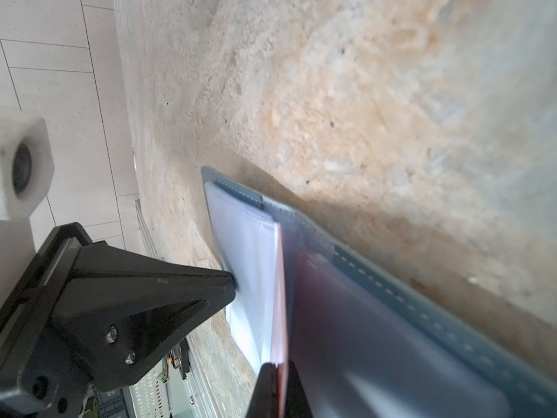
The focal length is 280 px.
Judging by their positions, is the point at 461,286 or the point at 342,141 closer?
the point at 461,286

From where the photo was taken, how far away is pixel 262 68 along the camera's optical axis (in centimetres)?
11.2

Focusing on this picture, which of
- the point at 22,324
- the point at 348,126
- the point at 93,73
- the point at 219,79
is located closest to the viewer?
the point at 348,126

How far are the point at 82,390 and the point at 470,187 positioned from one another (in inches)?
7.03

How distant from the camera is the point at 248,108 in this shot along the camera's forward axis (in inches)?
5.01

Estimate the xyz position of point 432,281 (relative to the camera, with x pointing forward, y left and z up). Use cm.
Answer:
(6.5, -3.6, -1.6)

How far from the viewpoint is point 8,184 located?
9.1 cm

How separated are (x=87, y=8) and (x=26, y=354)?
0.588 metres

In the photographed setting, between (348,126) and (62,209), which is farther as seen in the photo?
(62,209)

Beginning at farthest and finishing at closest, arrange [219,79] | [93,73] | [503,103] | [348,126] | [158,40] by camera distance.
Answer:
[93,73] → [158,40] → [219,79] → [348,126] → [503,103]

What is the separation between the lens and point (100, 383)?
14.0cm

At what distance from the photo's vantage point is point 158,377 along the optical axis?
0.702m

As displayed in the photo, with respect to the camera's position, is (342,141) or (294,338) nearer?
(342,141)

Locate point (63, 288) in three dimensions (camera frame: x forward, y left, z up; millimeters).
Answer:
(125, 100, -35)

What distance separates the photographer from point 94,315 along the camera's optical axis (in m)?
0.119

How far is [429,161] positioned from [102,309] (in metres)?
0.136

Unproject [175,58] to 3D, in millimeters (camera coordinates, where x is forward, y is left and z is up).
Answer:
(212, 79, 106)

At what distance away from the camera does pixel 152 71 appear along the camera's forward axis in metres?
0.286

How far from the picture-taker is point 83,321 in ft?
0.385

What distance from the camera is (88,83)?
1.718 ft

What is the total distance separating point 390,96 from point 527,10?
26mm

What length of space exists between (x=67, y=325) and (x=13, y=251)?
1.74 inches

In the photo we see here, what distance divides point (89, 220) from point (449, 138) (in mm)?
725
